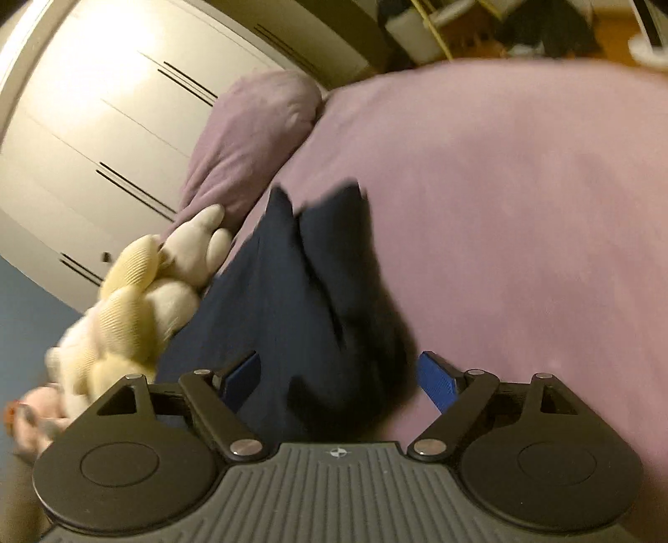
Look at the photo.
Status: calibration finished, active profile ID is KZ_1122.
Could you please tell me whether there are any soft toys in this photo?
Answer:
Yes, there are soft toys on the left side.
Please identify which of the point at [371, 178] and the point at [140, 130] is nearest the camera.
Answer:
the point at [371, 178]
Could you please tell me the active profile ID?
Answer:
The active profile ID is KZ_1122.
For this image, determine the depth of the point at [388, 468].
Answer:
5.1 cm
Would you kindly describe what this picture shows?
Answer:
A black gripper points at a dark navy cloth on a pinkish-mauve soft surface, with pale plush toys to the left and white cabinets behind.
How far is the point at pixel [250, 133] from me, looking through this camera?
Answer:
61.9 cm
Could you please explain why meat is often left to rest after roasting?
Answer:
Resting lets the juices settle back through the meat, so it stays moister when sliced.
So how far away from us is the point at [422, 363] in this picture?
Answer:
12.5 cm
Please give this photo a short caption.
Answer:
Gripper facing a dark folded cloth
